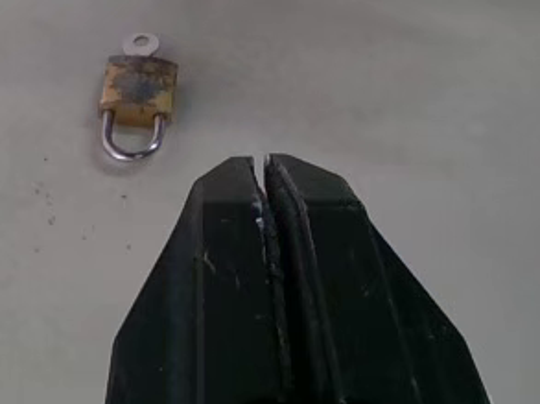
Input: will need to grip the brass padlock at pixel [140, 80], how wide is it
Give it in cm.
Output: Around 2 cm, I'd say.
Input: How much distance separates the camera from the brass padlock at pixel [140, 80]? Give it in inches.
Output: 9 in.
